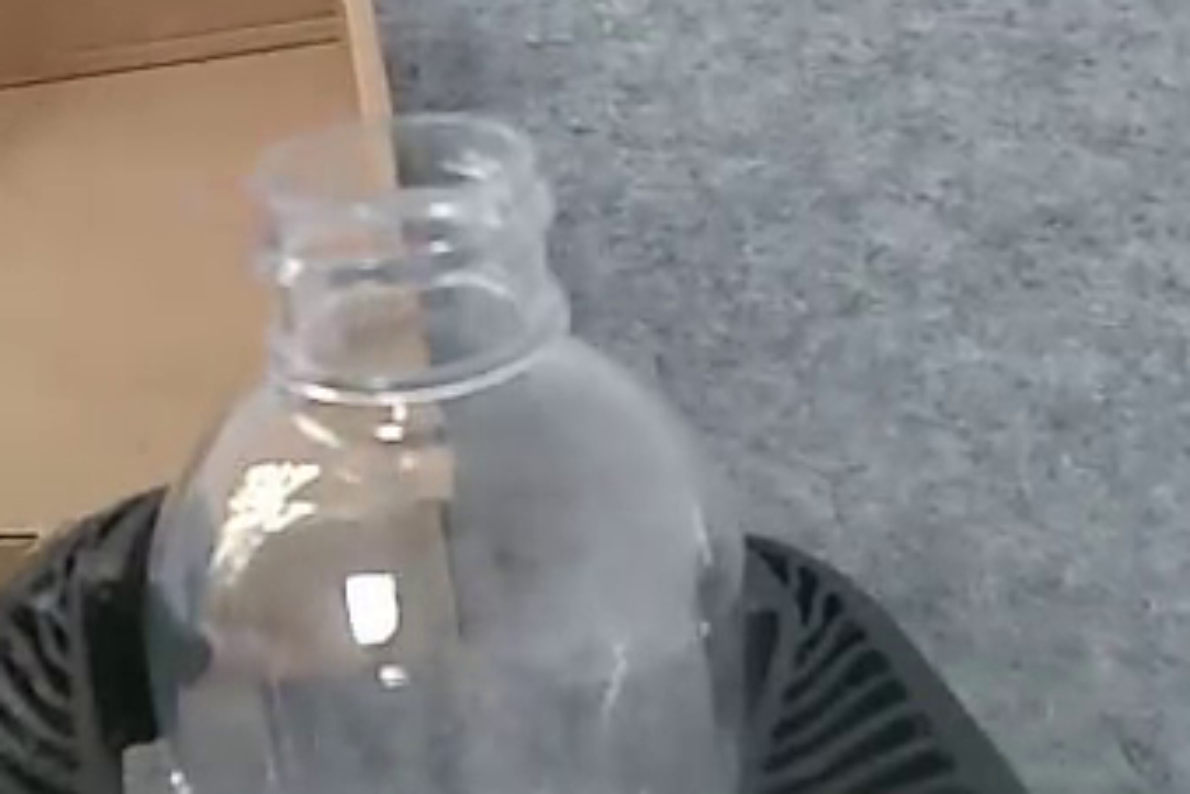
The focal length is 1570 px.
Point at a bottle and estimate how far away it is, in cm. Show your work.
Position in the image: (453, 571)
Edges: (152, 592), (736, 592)
Size in pixels = 736 - 152 = 584 px
Physical size: about 4.2 cm
Depth = focal length * physical size / size in pixels = 1570 * 4.2 / 584 = 11.3 cm
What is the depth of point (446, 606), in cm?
11.0
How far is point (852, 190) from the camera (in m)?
0.320
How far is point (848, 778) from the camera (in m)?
0.095
